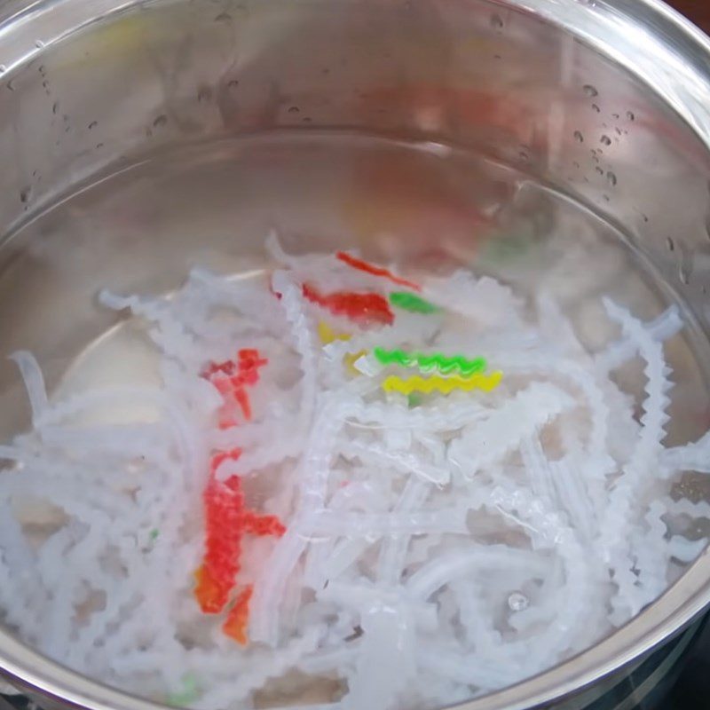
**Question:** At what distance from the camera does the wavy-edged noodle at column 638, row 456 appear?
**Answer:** 0.446 meters

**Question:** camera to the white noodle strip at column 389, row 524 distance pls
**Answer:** 0.443 meters

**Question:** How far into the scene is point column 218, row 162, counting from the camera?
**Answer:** 0.498 meters

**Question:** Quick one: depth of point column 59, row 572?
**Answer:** 0.431 meters

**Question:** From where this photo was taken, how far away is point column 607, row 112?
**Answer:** 0.451 meters

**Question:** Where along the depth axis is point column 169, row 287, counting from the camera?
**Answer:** 0.490 meters

